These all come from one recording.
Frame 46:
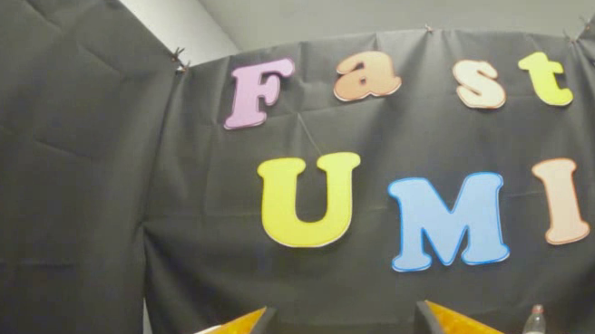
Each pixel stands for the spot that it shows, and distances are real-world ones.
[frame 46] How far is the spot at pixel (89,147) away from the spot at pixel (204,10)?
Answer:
Somewhere around 97.1 inches.
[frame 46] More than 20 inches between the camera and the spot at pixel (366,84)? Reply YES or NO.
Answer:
YES.
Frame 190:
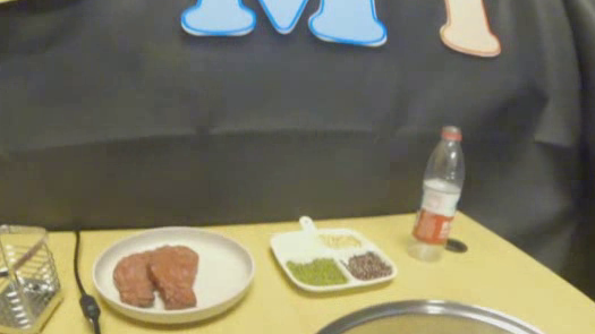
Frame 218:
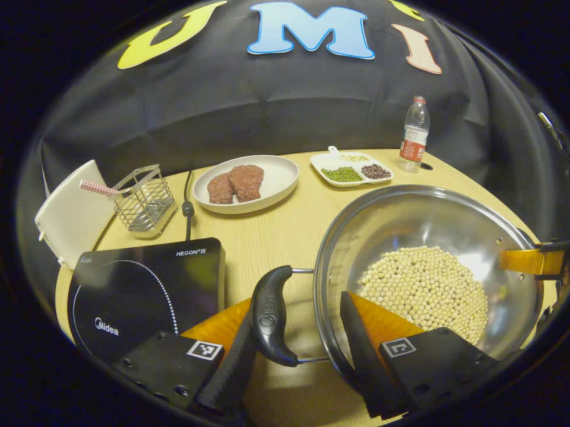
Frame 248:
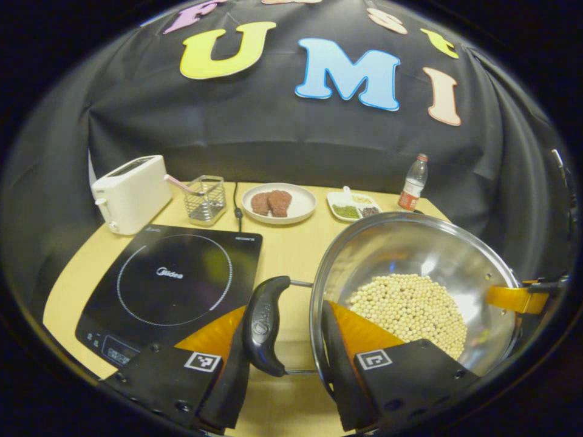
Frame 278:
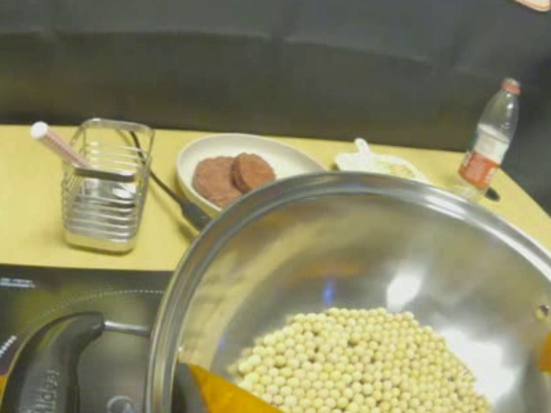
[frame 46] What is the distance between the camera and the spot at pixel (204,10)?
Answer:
Roughly 101.5 inches from the viewpoint.
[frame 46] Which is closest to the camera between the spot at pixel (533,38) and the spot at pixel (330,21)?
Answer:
The closer one is the spot at pixel (533,38).
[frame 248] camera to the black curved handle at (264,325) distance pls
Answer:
I'd say 3.8 inches.
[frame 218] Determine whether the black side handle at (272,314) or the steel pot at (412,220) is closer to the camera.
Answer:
The black side handle is in front.
